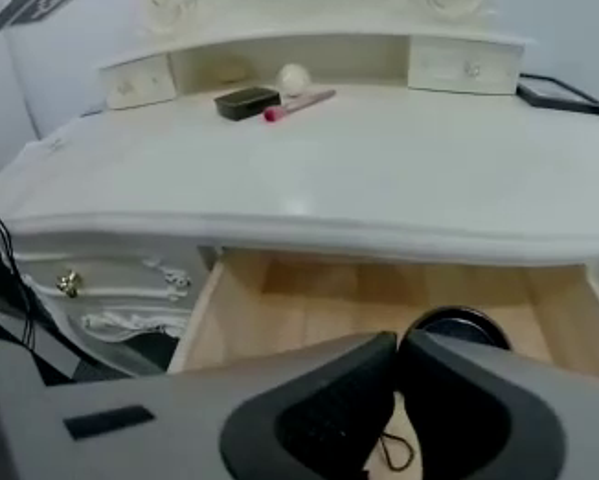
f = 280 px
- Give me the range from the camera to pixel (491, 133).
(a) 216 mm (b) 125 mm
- a
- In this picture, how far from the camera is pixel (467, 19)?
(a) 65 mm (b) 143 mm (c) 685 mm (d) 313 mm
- d
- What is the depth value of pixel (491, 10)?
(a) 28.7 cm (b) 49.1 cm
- a
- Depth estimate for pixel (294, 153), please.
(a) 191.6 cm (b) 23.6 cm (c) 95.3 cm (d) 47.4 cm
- b
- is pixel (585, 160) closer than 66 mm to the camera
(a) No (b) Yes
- a
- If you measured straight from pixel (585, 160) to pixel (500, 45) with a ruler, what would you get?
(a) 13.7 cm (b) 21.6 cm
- b
